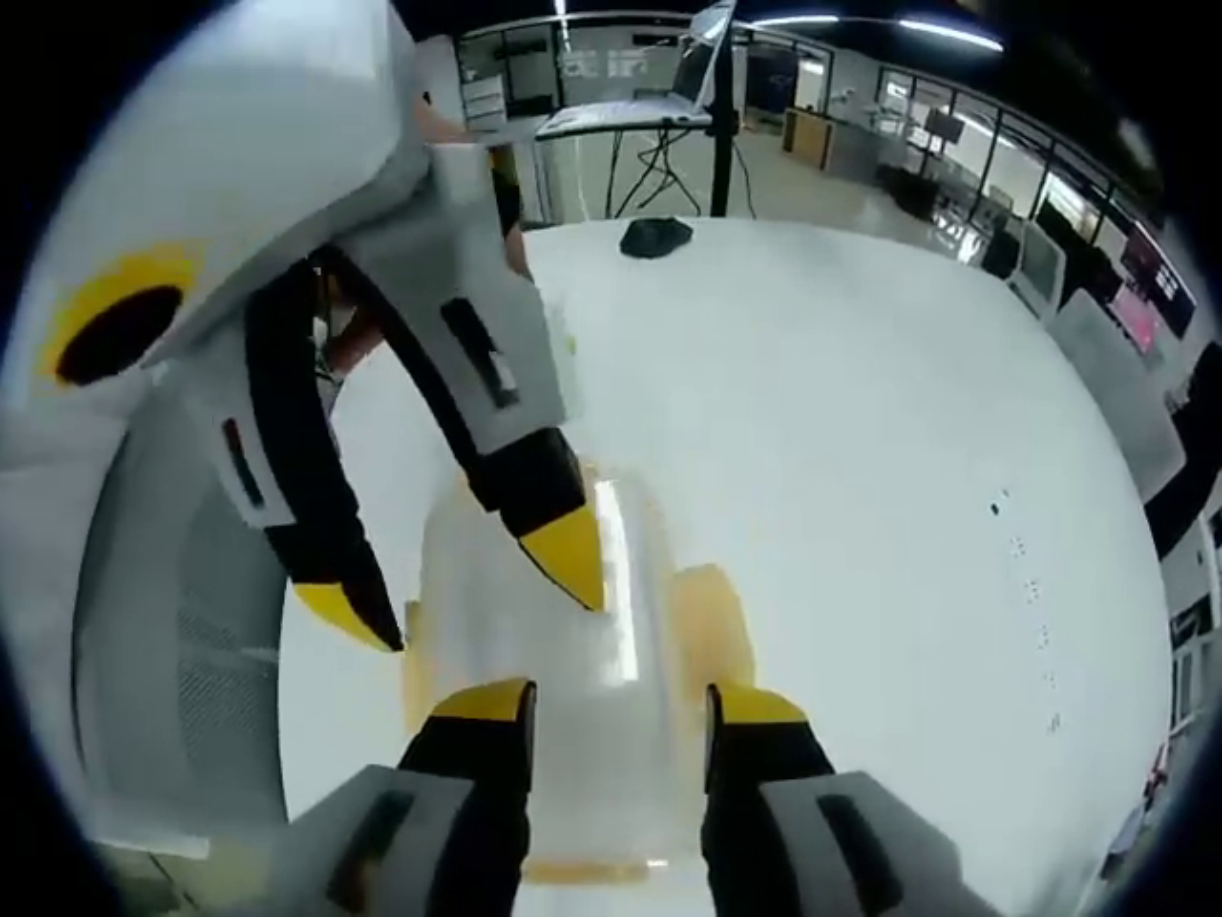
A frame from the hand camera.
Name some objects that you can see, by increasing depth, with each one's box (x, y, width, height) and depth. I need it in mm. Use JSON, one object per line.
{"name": "clear plastic container", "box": [405, 472, 345, 413], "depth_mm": 170}
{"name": "black cloth", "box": [619, 218, 74, 42], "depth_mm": 398}

